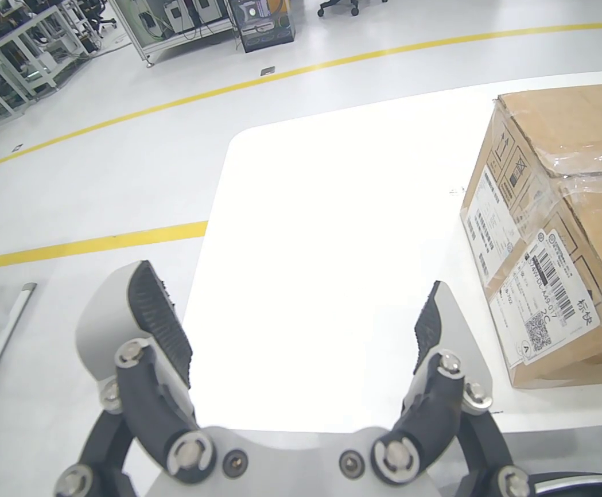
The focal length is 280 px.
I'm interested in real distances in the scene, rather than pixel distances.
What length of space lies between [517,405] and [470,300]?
0.386 ft

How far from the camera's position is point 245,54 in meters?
2.677

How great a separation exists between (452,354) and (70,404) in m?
1.416

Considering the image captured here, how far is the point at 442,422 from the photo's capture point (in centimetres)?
6.8

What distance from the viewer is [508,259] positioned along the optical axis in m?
0.272

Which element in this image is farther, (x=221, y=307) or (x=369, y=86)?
(x=369, y=86)

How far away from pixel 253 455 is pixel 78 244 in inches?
78.66

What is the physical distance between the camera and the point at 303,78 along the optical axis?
213.0 centimetres

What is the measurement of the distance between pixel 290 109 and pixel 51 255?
175.6 cm

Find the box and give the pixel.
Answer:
[598, 206]

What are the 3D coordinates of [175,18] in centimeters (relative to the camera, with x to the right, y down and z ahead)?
(-133.6, -244.7, 293.5)

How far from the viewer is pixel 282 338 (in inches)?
13.33

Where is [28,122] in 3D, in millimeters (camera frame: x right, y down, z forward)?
(-3252, -1524, 3111)

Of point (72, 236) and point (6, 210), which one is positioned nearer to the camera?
point (72, 236)

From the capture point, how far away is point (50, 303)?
1.321 meters

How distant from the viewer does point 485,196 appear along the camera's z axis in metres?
0.318

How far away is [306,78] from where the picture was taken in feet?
6.964

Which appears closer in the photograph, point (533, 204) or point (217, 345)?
point (533, 204)
